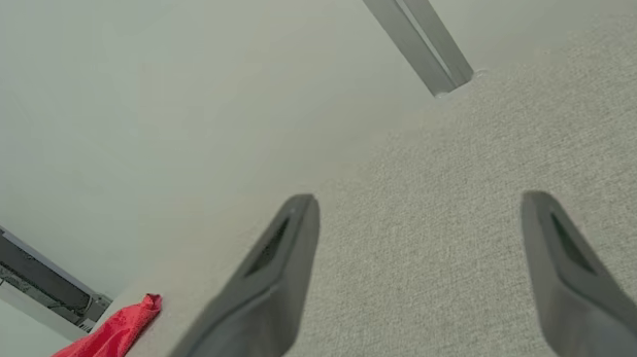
pixel 277,175/pixel 353,173 farther from lens: Pixel 277,175
real distance pixel 482,210 to pixel 353,173: 187 millimeters
distance camera to pixel 271,257: 95 millimeters
closer to viewer pixel 575,131 vs pixel 167,266: Pixel 575,131
depth of pixel 249,231: 535 millimeters
pixel 482,210 camera range: 297 millimeters
point-to-point distance pixel 271,257–pixel 249,231: 446 millimeters
